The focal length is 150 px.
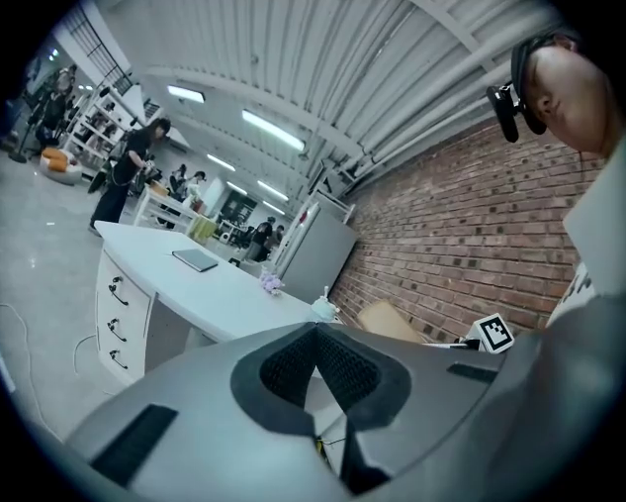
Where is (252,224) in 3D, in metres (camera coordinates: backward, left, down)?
(-4.665, 1.978, -0.876)

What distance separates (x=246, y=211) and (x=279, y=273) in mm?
4030

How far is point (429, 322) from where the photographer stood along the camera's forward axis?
58.0cm

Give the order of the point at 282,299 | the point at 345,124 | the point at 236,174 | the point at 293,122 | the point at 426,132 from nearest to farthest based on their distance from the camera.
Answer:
the point at 282,299 < the point at 426,132 < the point at 345,124 < the point at 293,122 < the point at 236,174

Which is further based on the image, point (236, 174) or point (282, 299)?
point (236, 174)

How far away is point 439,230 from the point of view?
0.759 metres

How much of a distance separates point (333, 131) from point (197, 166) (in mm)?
5234

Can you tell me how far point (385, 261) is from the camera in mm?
1105

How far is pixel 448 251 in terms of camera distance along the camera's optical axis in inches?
25.73

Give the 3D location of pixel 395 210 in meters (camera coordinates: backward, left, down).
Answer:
(-1.291, -0.780, -0.386)

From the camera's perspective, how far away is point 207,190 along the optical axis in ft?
14.570

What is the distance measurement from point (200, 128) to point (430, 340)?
6.098 metres

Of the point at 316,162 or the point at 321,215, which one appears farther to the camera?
the point at 316,162

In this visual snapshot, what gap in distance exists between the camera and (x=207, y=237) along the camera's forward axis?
3219 mm

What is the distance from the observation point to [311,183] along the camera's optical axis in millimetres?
3355

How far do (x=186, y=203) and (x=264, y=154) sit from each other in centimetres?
275.9

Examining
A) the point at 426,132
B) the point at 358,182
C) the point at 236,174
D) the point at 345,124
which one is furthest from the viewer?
the point at 236,174

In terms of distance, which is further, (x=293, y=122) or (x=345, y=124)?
(x=293, y=122)

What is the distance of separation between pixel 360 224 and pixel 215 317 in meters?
1.795

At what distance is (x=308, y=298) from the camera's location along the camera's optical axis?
1453 mm

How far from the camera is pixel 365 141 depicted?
192.2cm

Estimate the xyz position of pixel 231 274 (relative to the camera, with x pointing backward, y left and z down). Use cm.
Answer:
(-72.9, 42.8, 12.6)

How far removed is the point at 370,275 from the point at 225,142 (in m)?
5.177
